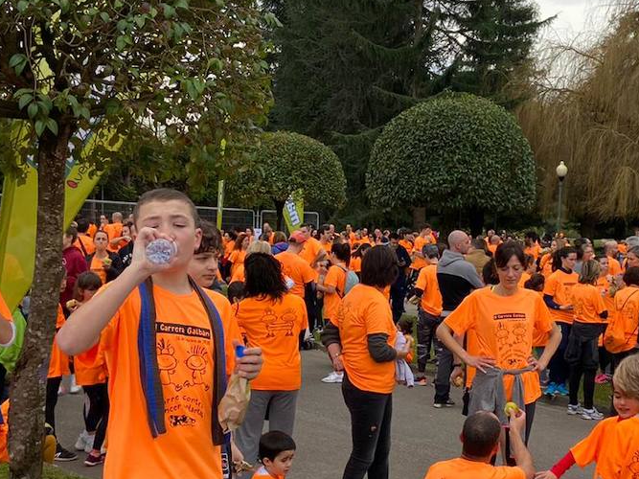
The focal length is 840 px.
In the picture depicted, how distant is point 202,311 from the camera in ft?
9.86

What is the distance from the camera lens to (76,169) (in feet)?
19.4

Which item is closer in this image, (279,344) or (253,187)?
(279,344)

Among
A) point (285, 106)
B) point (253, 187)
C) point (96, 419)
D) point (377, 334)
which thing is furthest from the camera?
point (285, 106)

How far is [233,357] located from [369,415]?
9.35ft

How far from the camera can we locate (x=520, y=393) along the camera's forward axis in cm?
557

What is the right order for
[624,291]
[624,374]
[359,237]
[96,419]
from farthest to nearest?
[359,237]
[624,291]
[96,419]
[624,374]

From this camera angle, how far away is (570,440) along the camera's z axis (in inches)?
348

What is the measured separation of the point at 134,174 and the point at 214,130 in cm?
109

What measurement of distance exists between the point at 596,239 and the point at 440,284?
2404 cm

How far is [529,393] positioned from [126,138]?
3105mm

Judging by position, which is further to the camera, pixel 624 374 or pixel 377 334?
pixel 377 334

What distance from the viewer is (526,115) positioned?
91.9 feet

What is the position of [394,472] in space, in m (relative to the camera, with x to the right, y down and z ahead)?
(0.68, 2.12, 7.53)

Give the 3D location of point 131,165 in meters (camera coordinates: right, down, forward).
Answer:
(-1.23, -0.49, 5.74)

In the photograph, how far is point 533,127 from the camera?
2767cm

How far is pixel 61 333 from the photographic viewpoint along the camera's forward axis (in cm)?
270

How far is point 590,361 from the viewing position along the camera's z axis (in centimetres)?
992

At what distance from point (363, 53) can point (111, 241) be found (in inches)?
934

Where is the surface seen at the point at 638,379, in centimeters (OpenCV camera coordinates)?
(160, 70, 404)

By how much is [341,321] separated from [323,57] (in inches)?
1339

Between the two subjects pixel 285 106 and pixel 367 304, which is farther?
pixel 285 106

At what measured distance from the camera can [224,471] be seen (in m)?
3.15
